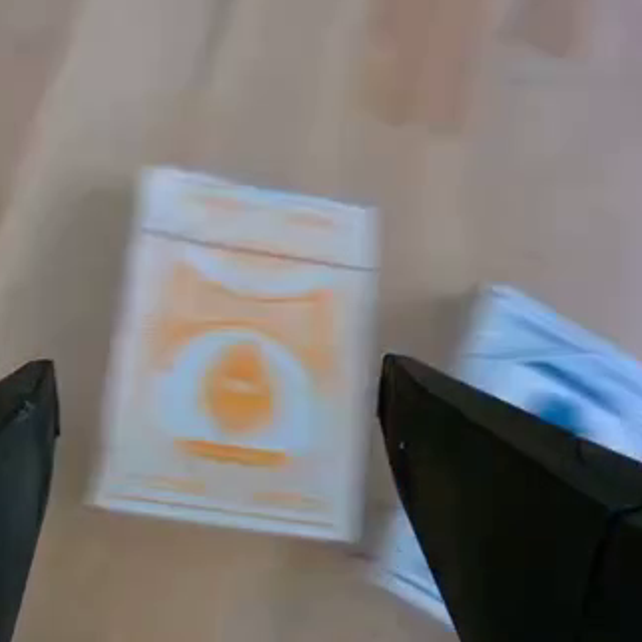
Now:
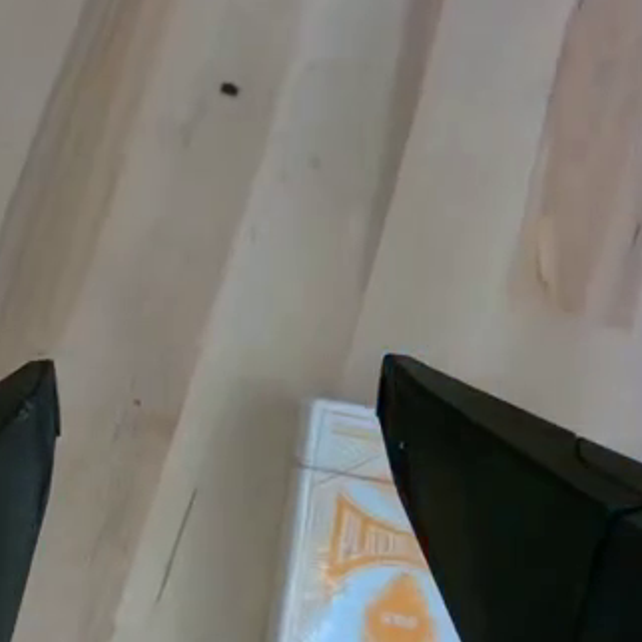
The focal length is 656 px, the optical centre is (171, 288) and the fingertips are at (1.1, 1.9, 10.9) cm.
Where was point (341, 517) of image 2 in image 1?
[179, 284]
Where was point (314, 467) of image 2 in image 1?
[151, 231]
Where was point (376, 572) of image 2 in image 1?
[214, 336]
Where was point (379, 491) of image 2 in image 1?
[219, 258]
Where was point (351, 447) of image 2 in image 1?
[191, 213]
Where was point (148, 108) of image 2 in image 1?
out of view
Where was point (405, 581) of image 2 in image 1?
[246, 347]
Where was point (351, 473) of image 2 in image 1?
[190, 238]
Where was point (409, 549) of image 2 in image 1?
[253, 317]
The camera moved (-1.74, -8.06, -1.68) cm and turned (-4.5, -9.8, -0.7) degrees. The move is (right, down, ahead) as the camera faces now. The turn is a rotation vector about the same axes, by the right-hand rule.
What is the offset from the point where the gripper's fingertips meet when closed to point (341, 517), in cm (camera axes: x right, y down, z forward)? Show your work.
Match in image 1: (179, 284)
Lens distortion: small
Corrected for the turn = (179, 284) rotated by (4.5, 9.8, 0.7) degrees = (293, 233)
Shift in y = 233 - 517 = -284 px
Pixels from centre = 233 - 288 = -55 px
Depth = (focal length · move down - pixels from centre · move ahead) / shift = (656 · (-8.06) - (-55) · (-1.68)) / (-284) = (-5287.36 - 92.4) / (-284) = -5379.76 / (-284) = 18.9 cm
Right of the camera = (x - centre x) · depth / focal length = (341 - 171) · 18.9 / 656 = 4.9 cm
Down from the camera = (y - centre y) · depth / focal length = (517 - 288) · 18.9 / 656 = 6.6 cm
Offset = (right, down, depth) - fingertips = (4.9, 6.6, 18.9) - (1.1, 1.9, 10.9) = (3.8, 4.7, 8.0) cm
If I closed now, would that point be between the fingertips? no
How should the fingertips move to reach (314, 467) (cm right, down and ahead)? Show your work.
Match in image 1: (151, 231)
Lens distortion: small
Corrected for the turn = (151, 231) rotated by (4.5, 9.8, 0.7) degrees = (265, 178)
Shift in y = 178 - 467 = -289 px
Pixels from centre = 178 - 288 = -110 px
Depth = (focal length · move down - pixels from centre · move ahead) / shift = (656 · (-8.06) - (-110) · (-1.68)) / (-289) = (-5287.36 - 184.8) / (-289) = -5472.16 / (-289) = 18.9 cm
Right of the camera = (x - centre x) · depth / focal length = (314 - 171) · 18.9 / 656 = 4.1 cm
Down from the camera = (y - centre y) · depth / focal length = (467 - 288) · 18.9 / 656 = 5.2 cm
Offset = (right, down, depth) - fingertips = (4.1, 5.2, 18.9) - (1.1, 1.9, 10.9) = (3.0, 3.3, 8.0) cm
If I closed now, would that point be between the fingertips? no
